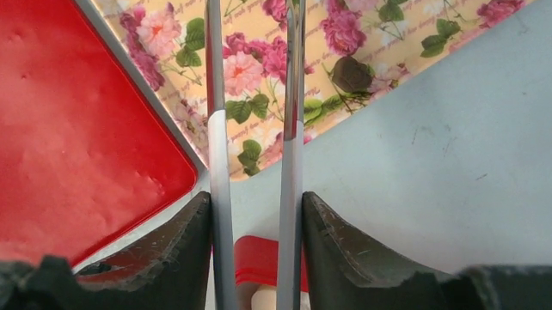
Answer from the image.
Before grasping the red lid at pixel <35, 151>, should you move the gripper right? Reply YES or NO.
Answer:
NO
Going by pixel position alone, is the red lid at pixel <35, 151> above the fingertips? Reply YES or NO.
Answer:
YES
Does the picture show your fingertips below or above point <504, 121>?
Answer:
below
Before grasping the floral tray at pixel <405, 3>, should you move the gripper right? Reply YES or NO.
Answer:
YES
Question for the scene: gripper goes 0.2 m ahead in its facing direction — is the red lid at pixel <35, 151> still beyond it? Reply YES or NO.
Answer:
NO
